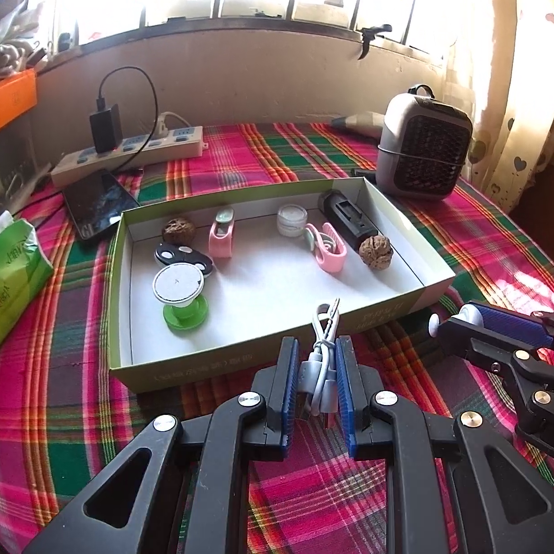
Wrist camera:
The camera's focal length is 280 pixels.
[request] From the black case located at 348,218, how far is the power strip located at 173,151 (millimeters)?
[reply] 267 mm
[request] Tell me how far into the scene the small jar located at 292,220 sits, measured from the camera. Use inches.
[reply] 9.3 in
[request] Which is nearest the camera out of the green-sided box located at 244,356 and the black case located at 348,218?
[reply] the green-sided box
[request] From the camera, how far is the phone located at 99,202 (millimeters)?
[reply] 237 mm
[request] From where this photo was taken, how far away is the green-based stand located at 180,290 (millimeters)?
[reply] 153 mm
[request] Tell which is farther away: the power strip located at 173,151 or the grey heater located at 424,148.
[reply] the power strip
